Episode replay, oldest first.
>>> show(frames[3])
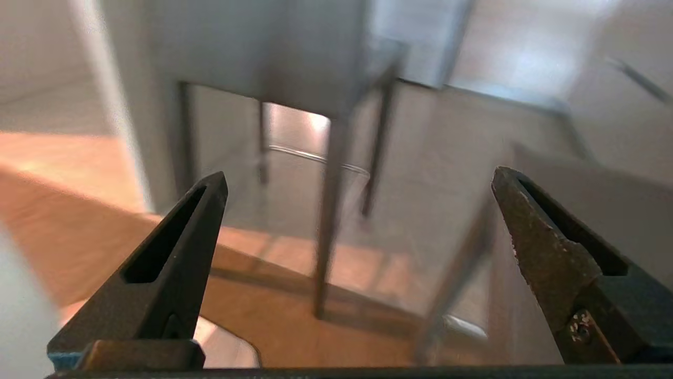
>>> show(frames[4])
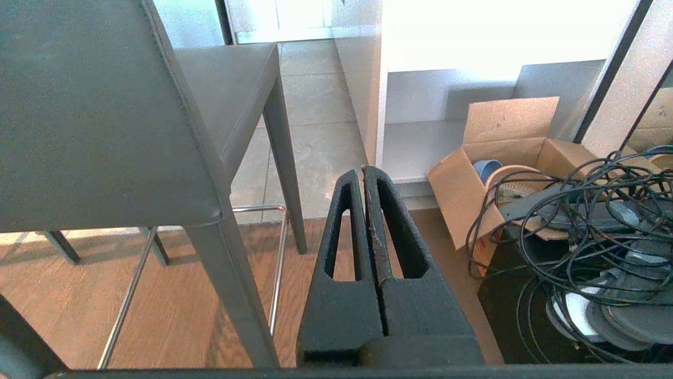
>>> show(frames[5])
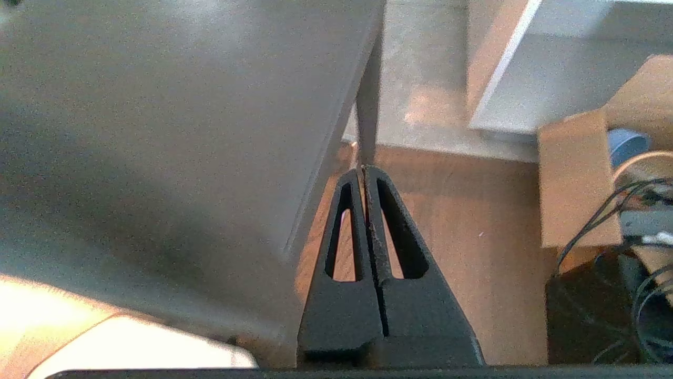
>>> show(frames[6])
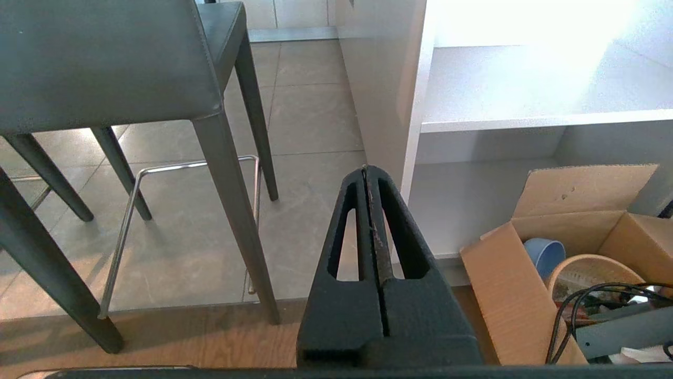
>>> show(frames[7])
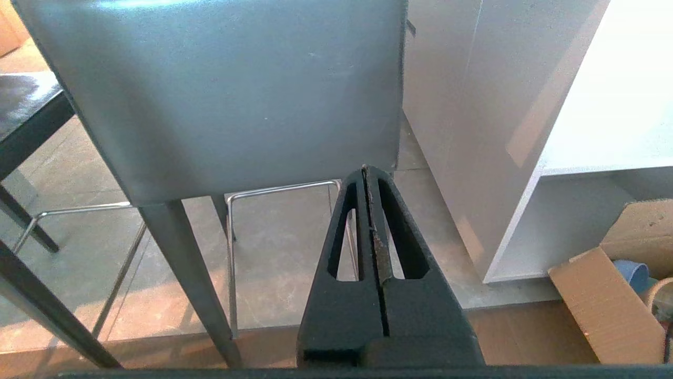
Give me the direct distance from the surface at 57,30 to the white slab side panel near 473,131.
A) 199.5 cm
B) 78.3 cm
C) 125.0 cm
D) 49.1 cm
B
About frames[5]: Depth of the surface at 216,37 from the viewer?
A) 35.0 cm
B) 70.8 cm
A
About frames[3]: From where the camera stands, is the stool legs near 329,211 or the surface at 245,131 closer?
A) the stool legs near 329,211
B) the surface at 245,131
A
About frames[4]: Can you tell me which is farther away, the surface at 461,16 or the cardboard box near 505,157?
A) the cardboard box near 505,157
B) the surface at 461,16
A
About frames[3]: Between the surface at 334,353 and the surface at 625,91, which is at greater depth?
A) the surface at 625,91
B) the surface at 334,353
A
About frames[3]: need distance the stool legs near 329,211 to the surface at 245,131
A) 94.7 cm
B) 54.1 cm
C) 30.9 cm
A
